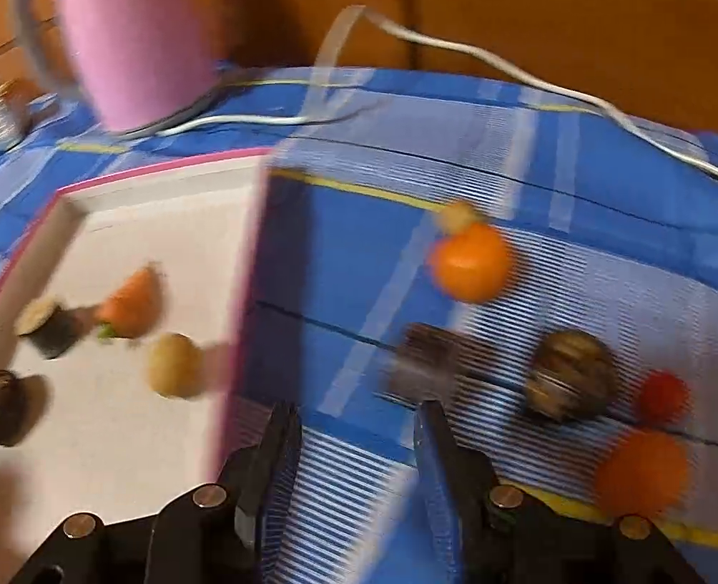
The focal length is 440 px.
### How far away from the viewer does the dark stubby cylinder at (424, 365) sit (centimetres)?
16.6 centimetres

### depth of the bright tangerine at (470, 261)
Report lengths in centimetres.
20.6 centimetres

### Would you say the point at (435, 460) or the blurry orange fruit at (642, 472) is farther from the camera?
the blurry orange fruit at (642, 472)

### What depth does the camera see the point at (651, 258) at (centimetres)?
22.9 centimetres

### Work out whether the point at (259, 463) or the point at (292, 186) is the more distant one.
the point at (292, 186)

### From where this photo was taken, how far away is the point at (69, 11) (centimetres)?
29.9 centimetres

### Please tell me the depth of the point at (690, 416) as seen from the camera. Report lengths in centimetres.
16.3 centimetres

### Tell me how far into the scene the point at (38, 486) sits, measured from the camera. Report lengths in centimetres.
16.2 centimetres

